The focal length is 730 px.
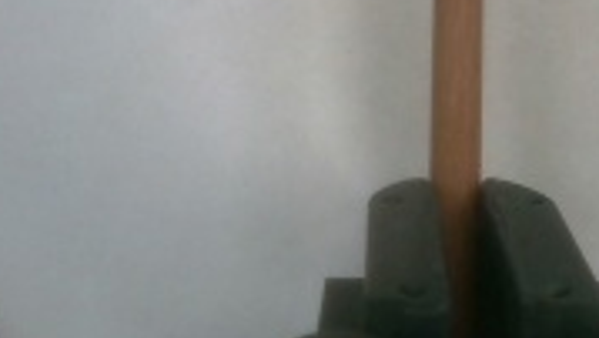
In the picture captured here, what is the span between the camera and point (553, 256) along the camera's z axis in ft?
0.252

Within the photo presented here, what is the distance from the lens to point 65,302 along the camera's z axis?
0.440 feet

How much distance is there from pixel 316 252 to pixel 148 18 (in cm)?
5.1

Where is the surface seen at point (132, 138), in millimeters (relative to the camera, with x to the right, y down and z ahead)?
(-29, -5, 134)

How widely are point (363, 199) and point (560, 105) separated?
39 millimetres

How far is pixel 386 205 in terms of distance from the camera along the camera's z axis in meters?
0.092

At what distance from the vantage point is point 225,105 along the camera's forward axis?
132mm

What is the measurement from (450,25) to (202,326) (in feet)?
0.234

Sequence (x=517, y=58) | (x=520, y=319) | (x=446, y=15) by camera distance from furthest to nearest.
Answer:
(x=517, y=58) > (x=446, y=15) > (x=520, y=319)

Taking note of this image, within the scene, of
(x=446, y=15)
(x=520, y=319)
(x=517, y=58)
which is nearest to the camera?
(x=520, y=319)

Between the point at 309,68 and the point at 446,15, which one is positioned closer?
the point at 446,15

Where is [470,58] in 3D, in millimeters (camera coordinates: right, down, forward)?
(22, -14, 92)

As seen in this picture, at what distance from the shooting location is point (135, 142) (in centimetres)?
13.4

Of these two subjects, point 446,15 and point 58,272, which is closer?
point 446,15

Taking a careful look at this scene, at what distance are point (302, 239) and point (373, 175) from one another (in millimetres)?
17

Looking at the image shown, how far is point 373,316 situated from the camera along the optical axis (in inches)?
2.84

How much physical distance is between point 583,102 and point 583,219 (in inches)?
0.83

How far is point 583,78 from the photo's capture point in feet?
0.413

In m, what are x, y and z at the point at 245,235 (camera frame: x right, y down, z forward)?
(-0.009, 0.012, 0.132)

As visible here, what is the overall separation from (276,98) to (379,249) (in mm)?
56

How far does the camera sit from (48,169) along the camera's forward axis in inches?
5.31

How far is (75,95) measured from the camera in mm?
135

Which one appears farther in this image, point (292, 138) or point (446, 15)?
point (292, 138)
